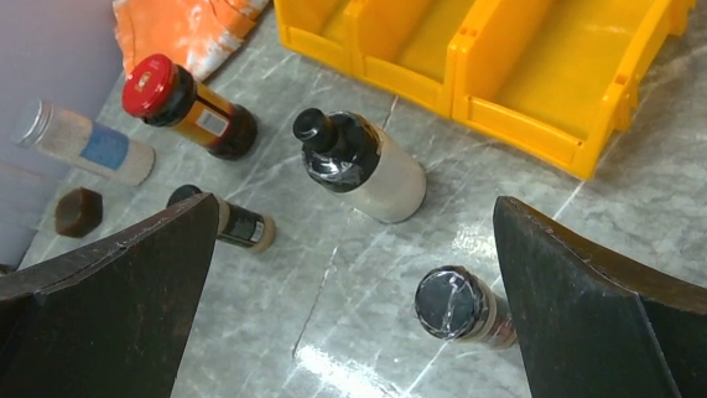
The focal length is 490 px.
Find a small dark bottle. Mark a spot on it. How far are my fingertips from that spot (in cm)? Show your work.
Where the fingertips would meet: pixel (352, 207), depth: about 14.9 cm
Small dark bottle: pixel (457, 309), depth: about 27.3 cm
Forward = object depth - fingertip depth = 27.3 - 14.9 = 12.4 cm
Right of the fingertips: about 5.5 cm
Down from the fingertips: about 7.3 cm
Total distance = sqrt(forward^2 + right^2 + down^2) = sqrt(12.4^2 + 5.5^2 + 7.3^2) = 15.4 cm
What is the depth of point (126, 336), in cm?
9.7
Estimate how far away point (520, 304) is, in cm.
12.3
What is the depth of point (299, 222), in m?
0.48
